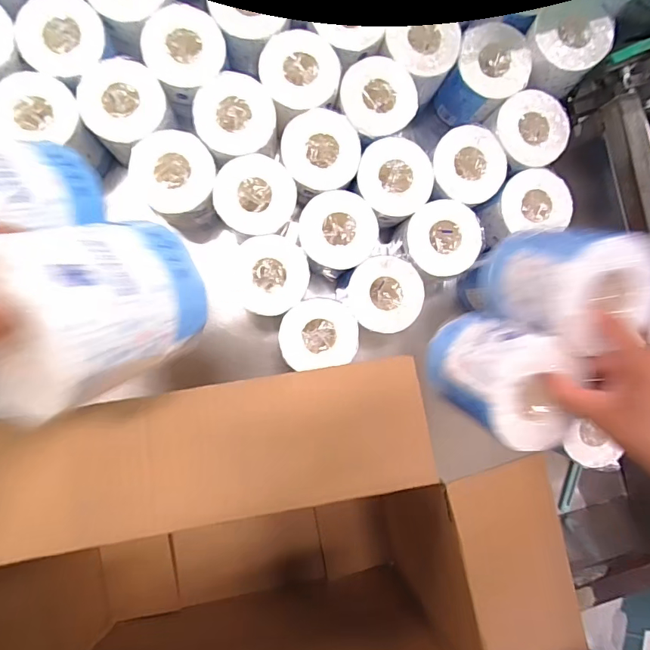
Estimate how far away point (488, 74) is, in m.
0.581
